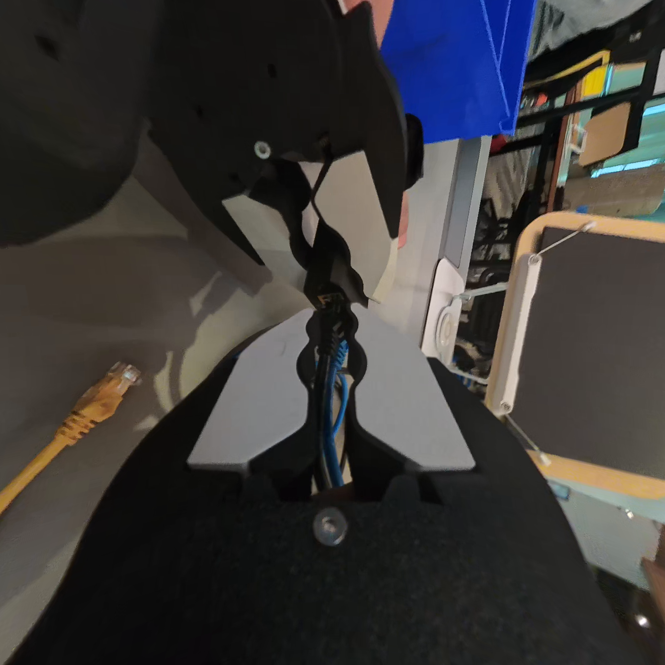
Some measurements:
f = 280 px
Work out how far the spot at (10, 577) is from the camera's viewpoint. It's 12.5 centimeters away.
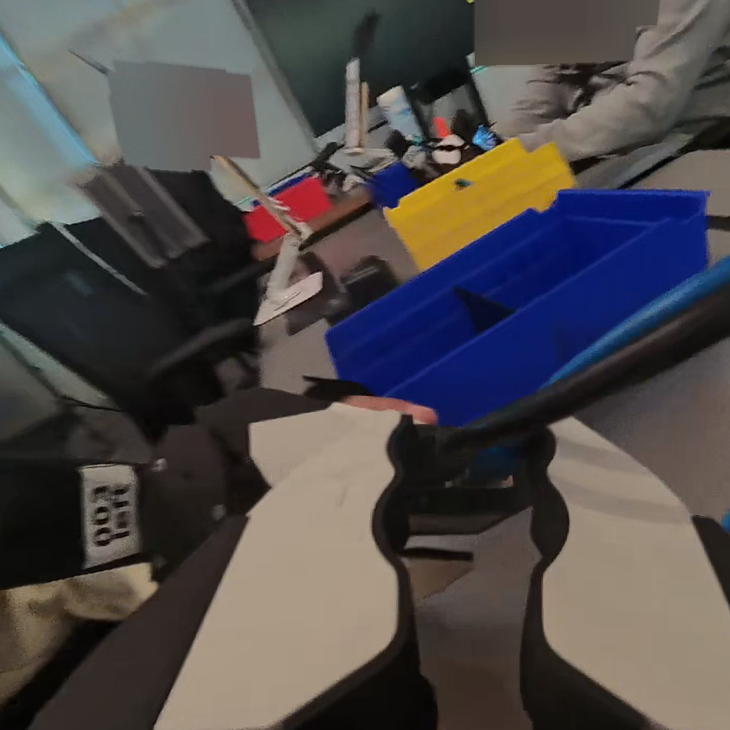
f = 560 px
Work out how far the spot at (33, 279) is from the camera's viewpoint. It's 139.3 centimeters away.
